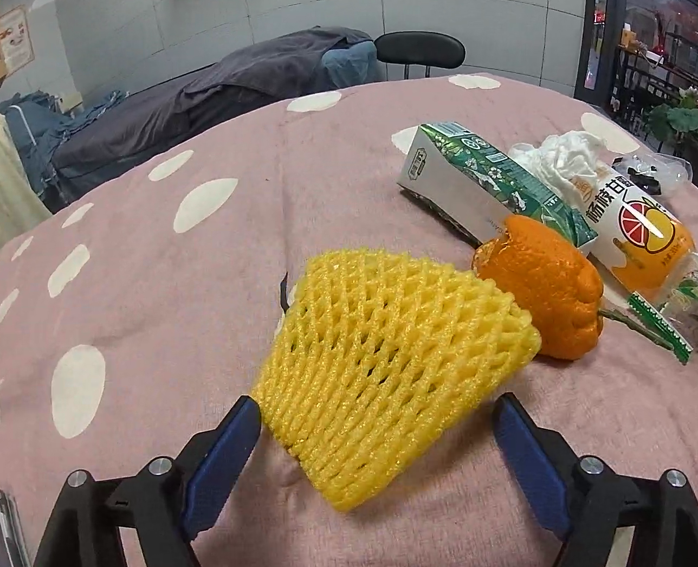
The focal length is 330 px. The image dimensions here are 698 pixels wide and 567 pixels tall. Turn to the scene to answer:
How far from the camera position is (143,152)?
32.35 inches

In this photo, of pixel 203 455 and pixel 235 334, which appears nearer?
pixel 203 455

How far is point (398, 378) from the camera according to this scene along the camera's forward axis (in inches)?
3.65

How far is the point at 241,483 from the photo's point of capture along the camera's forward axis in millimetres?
107

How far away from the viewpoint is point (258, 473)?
0.11 meters

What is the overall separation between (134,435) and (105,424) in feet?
0.11

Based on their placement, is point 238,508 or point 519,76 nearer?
point 238,508

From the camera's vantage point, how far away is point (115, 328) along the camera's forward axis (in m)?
0.20

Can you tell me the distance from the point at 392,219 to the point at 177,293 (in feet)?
0.48

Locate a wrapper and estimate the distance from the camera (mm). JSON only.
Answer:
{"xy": [654, 319], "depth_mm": 128}

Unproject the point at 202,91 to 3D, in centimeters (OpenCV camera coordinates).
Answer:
(-36.2, -46.8, 65.5)

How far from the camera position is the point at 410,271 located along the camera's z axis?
0.10 meters

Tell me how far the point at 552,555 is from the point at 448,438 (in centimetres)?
6.0

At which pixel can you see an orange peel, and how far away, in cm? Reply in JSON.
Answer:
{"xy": [545, 292], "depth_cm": 10.8}

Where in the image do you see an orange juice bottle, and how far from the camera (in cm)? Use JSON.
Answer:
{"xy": [643, 232], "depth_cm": 13.5}

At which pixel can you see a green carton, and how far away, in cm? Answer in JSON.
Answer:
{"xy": [486, 184], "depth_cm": 16.4}

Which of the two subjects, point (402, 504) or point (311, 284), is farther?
point (311, 284)

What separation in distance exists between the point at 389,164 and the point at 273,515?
0.762ft

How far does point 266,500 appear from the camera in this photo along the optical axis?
10.3 cm

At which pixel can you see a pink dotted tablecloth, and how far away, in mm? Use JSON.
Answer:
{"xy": [161, 292], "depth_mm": 207}

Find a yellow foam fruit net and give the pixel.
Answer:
(394, 362)

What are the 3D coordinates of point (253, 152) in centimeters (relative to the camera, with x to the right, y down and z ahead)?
(-9.7, -13.1, 30.6)

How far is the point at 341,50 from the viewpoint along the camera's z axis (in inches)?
29.61
